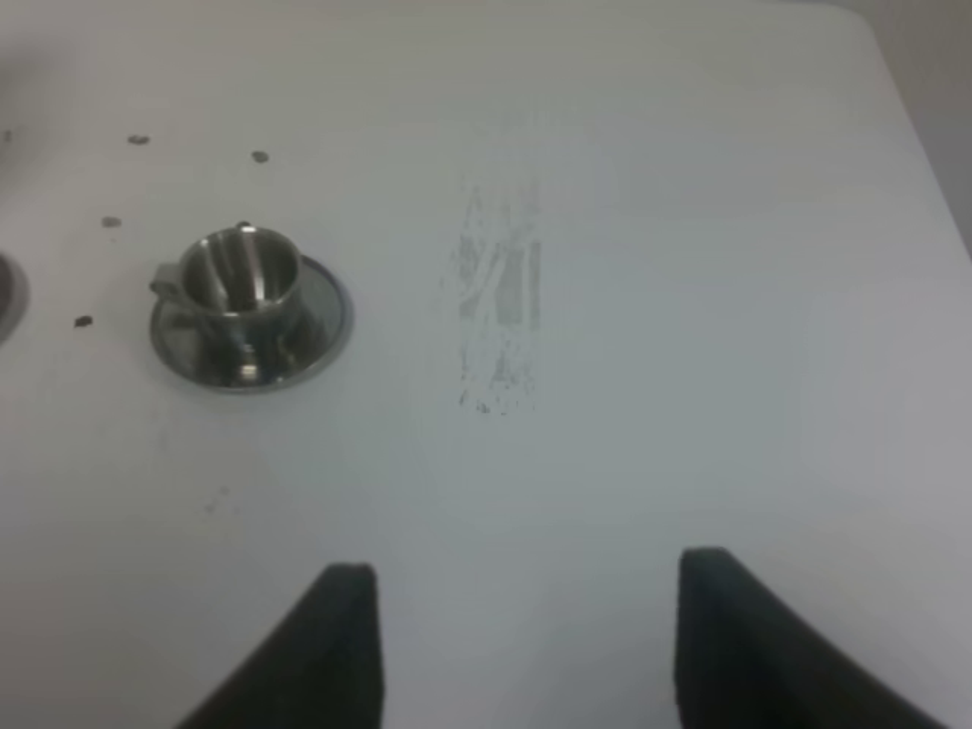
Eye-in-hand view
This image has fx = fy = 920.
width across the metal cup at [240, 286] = 2.4 inches.
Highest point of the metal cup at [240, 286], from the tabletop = 1.9 inches.
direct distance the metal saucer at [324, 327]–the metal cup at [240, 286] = 1.8 inches.
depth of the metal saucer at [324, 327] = 18.5 inches.
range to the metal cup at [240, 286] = 18.3 inches.
